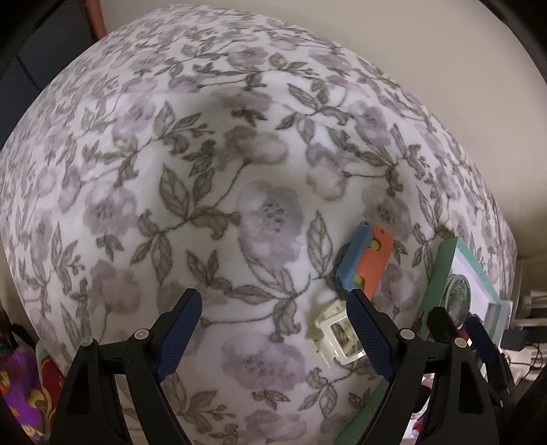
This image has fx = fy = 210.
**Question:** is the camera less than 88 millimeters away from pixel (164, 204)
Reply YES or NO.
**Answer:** NO

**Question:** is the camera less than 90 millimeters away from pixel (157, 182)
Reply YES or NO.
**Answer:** NO

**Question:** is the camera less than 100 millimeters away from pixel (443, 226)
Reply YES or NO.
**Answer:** NO

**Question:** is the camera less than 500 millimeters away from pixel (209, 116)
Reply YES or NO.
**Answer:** YES

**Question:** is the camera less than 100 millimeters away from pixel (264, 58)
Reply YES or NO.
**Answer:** NO

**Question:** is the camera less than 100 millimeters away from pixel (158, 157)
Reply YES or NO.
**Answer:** NO

